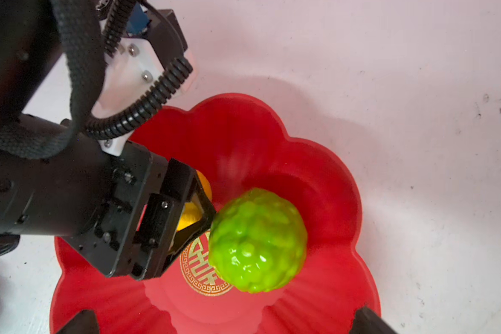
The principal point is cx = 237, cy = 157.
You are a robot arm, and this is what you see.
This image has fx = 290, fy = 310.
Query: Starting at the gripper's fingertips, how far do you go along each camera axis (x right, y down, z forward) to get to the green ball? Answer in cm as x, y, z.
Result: (2.4, -0.6, 10.2)
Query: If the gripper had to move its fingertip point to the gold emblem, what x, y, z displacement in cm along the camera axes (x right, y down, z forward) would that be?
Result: (-2.2, 4.4, 16.6)
